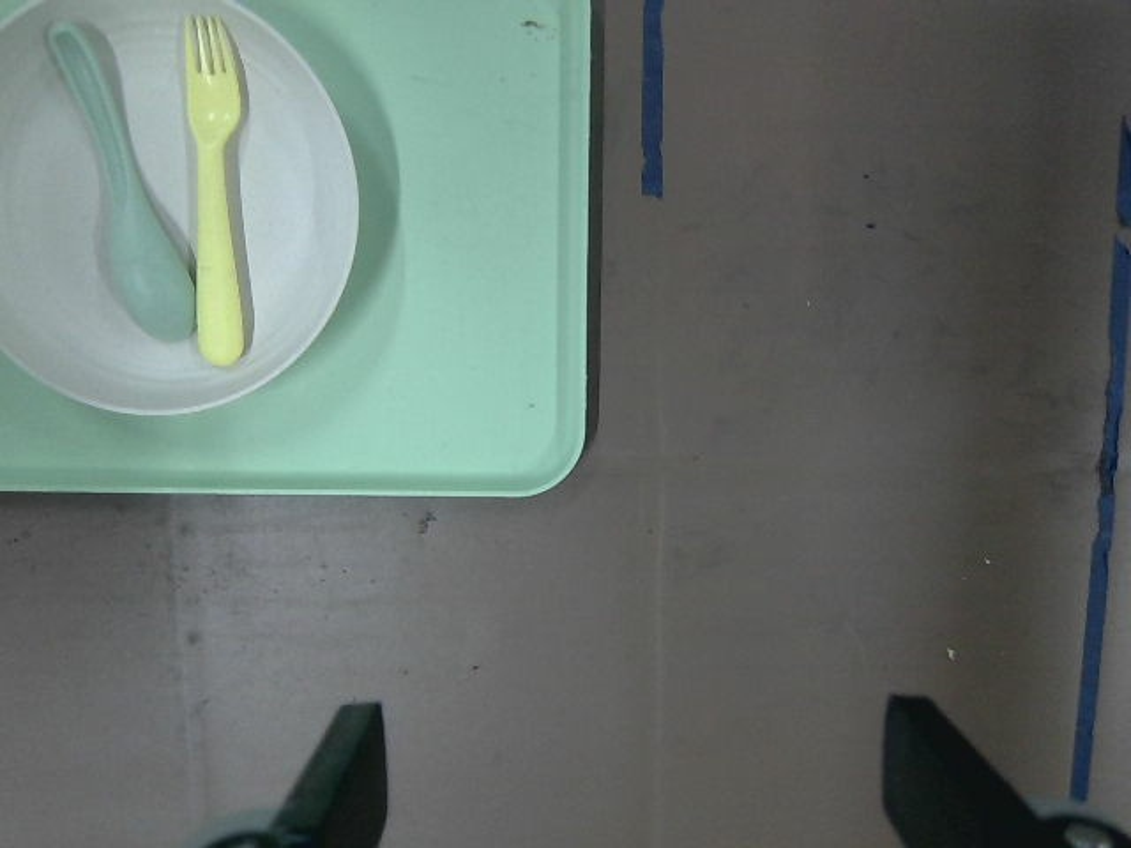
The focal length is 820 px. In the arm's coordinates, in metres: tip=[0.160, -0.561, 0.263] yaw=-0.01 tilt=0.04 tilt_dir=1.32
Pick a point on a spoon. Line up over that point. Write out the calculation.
Spoon: pixel (147, 265)
Spot straight below the gripper: (592, 506)
Error right in the picture ≈ -0.215 m
Error up in the picture ≈ 0.126 m
Picture right, in the arm's axes = (cos(yaw), sin(yaw)) = (cos(-0.01), sin(-0.01)) = (1.000, -0.010)
Picture up, in the arm's axes = (-sin(yaw), cos(yaw)) = (0.010, 1.000)
Move = error right · picture right + error up · picture up = -0.215 · (1.000, -0.010) + 0.126 · (0.010, 1.000) = (-0.214, 0.128) m
New position = tip + move = (0.160, -0.561) + (-0.214, 0.128) = (-0.054, -0.433) m
Length of the move = √((-0.214)² + 0.128²) = 0.249 m
Already lined up (within 0.02 m)? 0.249 ≥ 0.02, so no
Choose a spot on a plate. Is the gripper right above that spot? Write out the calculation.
Plate: pixel (68, 331)
Spot straight below the gripper: (592, 506)
Error right in the picture ≈ -0.260 m
Error up in the picture ≈ 0.095 m
Picture right, in the arm's axes = (cos(yaw), sin(yaw)) = (cos(-0.01), sin(-0.01)) = (1.000, -0.010)
Picture up, in the arm's axes = (-sin(yaw), cos(yaw)) = (0.010, 1.000)
Move = error right · picture right + error up · picture up = -0.260 · (1.000, -0.010) + 0.095 · (0.010, 1.000) = (-0.259, 0.098) m
New position = tip + move = (0.160, -0.561) + (-0.259, 0.098) = (-0.099, -0.463) m
Length of the move = √((-0.259)² + 0.098²) = 0.277 m
Lined up (within 0.02 m)? 0.277 ≥ 0.02, so no
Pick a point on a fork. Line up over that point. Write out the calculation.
Fork: pixel (209, 57)
Spot straight below the gripper: (592, 506)
Error right in the picture ≈ -0.177 m
Error up in the picture ≈ 0.220 m
Picture right, in the arm's axes = (cos(yaw), sin(yaw)) = (cos(-0.01), sin(-0.01)) = (1.000, -0.010)
Picture up, in the arm's axes = (-sin(yaw), cos(yaw)) = (0.010, 1.000)
Move = error right · picture right + error up · picture up = -0.177 · (1.000, -0.010) + 0.220 · (0.010, 1.000) = (-0.175, 0.222) m
New position = tip + move = (0.160, -0.561) + (-0.175, 0.222) = (-0.015, -0.339) m
Length of the move = √((-0.175)² + 0.222²) = 0.283 m
Already lined up (within 0.02 m)? 0.283 ≥ 0.02, so no
